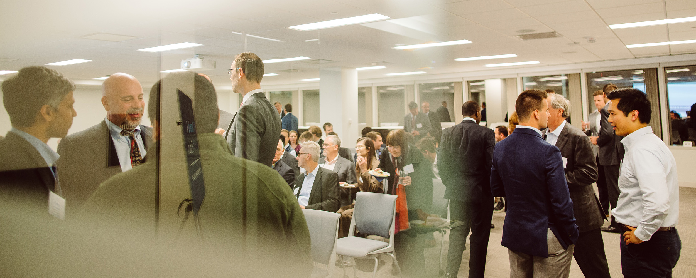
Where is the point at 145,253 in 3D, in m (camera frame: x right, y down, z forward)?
(-0.58, 0.33, 1.09)

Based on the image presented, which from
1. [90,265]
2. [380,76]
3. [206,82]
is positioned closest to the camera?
[90,265]

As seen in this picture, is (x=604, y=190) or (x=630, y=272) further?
(x=604, y=190)

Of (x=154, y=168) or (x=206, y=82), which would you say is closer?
(x=154, y=168)

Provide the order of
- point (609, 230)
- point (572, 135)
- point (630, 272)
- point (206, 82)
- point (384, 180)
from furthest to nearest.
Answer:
point (609, 230) > point (384, 180) > point (572, 135) > point (630, 272) > point (206, 82)

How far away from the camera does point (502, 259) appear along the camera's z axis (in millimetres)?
4016

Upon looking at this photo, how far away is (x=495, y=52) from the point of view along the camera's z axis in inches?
303

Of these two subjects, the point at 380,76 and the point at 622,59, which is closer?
the point at 380,76

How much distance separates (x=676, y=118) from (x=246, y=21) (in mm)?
9955

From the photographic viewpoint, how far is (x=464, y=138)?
3438 millimetres

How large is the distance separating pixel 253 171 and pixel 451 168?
7.94 ft

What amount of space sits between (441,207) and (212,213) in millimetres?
3084

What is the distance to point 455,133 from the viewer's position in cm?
354

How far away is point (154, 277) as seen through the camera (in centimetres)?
110

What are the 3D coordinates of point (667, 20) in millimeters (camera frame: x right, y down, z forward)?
(4412, -1645, 5273)

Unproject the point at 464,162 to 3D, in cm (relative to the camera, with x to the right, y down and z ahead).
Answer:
(106, 22, 345)

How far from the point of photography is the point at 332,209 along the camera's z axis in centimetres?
224

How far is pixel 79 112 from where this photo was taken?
902mm

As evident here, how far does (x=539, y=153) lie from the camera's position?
6.88 ft

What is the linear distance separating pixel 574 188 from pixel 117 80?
2.67 m

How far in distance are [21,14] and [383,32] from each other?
4.91 m

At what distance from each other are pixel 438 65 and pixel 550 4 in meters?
4.33

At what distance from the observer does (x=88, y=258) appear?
93 cm
